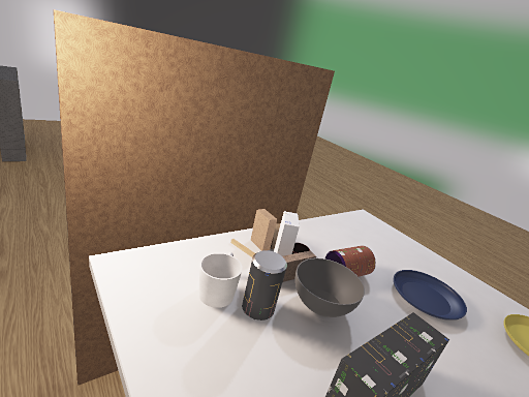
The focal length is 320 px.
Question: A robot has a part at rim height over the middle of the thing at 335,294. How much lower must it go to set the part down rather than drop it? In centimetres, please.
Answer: Approximately 6.2 cm.

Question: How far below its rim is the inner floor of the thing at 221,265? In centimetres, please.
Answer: Approximately 6.6 cm.

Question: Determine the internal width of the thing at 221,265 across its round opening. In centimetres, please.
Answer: Approximately 7.8 cm.

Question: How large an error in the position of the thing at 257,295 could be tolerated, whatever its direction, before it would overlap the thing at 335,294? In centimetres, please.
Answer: Approximately 4.0 cm.

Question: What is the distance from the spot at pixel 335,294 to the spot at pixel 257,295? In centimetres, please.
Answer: Approximately 21.7 cm.

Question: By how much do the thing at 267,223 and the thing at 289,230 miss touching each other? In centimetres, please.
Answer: Approximately 1.6 cm.

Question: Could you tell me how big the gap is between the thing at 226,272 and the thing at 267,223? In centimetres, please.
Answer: Approximately 12.9 cm.

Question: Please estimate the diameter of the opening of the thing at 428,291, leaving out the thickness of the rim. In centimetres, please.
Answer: Approximately 16.4 cm.

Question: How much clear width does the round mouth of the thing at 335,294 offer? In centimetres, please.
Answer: Approximately 14.0 cm.

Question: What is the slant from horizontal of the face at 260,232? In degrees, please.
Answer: Approximately 89 deg.

